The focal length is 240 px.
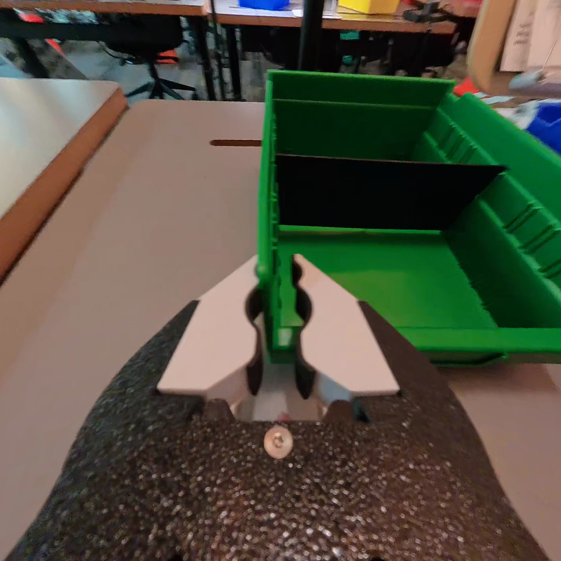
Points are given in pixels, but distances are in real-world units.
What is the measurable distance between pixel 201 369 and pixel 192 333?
16 millimetres

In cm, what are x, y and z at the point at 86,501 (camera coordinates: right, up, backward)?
(-3.6, -4.1, -4.4)

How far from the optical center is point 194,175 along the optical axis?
31.5 cm

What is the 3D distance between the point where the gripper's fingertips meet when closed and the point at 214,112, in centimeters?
42.3

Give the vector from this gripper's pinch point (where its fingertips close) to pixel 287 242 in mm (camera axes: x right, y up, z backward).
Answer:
(7, 26, -92)

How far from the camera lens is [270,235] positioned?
0.418 ft

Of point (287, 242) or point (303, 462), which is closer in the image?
point (303, 462)

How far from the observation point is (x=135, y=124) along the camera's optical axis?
39.1 centimetres

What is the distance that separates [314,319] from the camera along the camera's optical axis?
8.7 centimetres

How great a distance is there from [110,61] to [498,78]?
414.0 centimetres

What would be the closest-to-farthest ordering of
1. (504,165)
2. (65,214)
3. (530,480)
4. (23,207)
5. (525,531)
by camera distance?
(525,531) → (530,480) → (504,165) → (23,207) → (65,214)

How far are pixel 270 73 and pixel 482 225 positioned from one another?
261 mm

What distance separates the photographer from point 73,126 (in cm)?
32.1

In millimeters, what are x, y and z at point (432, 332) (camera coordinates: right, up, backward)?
(86, -29, -134)

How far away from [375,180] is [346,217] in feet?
0.14

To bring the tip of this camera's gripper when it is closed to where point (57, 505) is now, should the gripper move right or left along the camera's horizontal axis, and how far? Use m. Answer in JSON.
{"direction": "left", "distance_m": 0.041}

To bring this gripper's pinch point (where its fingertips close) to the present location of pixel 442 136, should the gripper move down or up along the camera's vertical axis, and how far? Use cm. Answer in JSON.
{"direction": "up", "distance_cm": 14.7}

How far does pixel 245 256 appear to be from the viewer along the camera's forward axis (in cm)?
23.8

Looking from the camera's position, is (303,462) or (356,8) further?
(356,8)

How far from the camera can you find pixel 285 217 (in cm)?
23.7

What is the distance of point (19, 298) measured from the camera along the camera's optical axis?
199 mm

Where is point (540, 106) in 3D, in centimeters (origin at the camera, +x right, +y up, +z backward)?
(26.4, 17.7, -23.9)

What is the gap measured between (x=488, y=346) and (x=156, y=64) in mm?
4030

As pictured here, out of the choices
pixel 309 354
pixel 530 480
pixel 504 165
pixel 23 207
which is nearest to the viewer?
pixel 309 354

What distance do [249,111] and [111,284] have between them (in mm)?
405

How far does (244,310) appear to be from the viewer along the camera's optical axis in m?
0.09

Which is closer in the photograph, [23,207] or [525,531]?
[525,531]
